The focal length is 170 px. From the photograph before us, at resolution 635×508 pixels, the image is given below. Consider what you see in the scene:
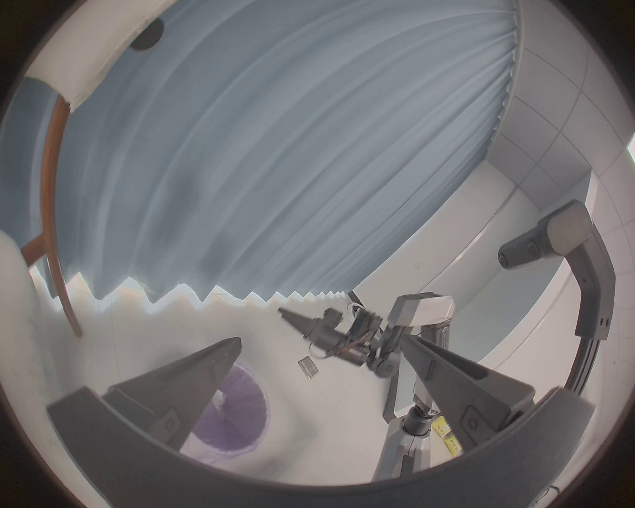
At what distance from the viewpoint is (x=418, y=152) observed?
2.319 ft

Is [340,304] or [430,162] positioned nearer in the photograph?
[430,162]

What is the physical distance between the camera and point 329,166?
1.931 feet

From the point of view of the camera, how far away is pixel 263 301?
101.5 cm

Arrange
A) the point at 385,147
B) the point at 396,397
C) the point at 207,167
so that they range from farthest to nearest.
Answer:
the point at 396,397 → the point at 385,147 → the point at 207,167

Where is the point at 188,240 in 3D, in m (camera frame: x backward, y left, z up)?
(-0.412, 0.374, 0.040)

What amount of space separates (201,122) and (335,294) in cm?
197.6

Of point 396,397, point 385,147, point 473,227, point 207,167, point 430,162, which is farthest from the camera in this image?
point 473,227

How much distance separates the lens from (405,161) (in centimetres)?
71.6

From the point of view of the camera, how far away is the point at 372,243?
1.321 metres

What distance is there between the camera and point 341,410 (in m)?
0.736

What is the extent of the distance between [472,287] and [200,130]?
8.264 ft

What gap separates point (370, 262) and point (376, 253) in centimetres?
14.6

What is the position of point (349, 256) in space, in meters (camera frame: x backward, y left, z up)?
(-1.257, -0.221, -0.013)

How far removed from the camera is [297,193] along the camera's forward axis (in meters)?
0.508

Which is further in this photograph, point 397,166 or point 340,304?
point 340,304

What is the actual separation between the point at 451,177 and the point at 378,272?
1.406m

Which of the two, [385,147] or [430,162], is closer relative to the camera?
[385,147]

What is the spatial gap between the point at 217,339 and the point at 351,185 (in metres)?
0.844

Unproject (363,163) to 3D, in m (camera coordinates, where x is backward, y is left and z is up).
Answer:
(-0.604, -0.172, 0.352)

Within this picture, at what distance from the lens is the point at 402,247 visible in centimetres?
207.4

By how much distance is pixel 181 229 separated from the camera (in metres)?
0.366

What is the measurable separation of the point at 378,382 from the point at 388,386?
0.564 feet
